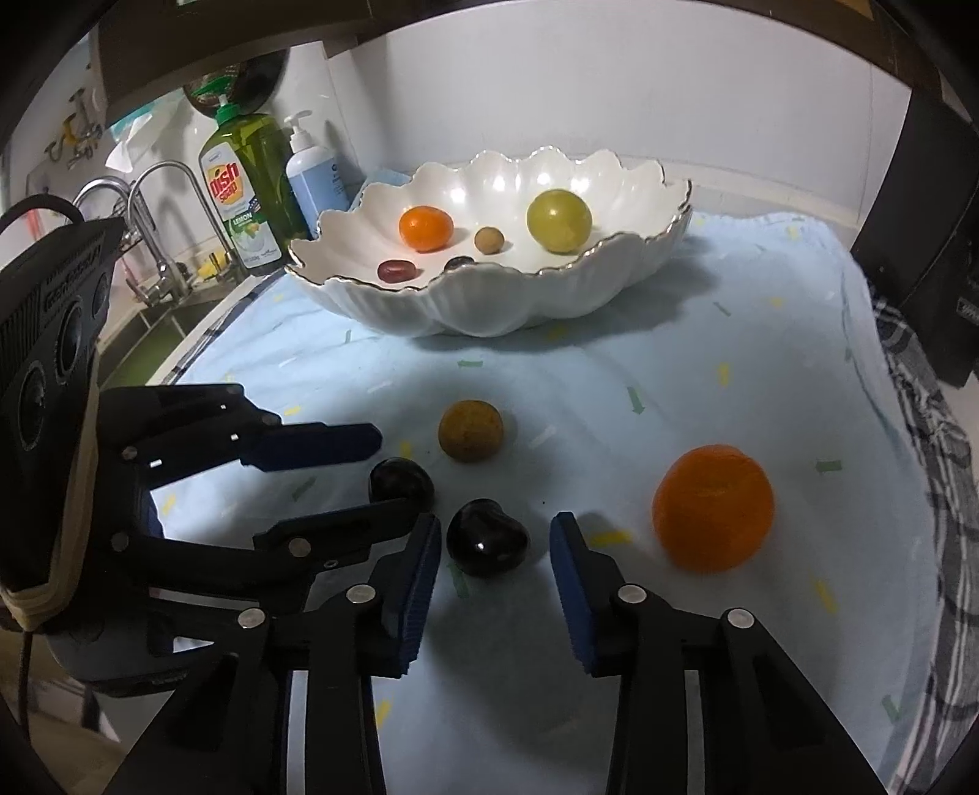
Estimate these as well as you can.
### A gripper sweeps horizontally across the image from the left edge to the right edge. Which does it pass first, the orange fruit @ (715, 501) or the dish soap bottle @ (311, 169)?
the dish soap bottle

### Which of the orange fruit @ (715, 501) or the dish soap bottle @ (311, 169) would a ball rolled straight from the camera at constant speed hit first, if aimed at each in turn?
the orange fruit

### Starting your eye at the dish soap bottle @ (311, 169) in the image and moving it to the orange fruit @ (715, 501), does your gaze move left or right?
right

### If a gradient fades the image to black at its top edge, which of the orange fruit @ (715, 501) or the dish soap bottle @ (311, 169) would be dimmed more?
the dish soap bottle

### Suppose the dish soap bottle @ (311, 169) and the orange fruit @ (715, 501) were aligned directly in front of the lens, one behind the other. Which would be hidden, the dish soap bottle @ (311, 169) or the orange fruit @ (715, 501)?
the dish soap bottle

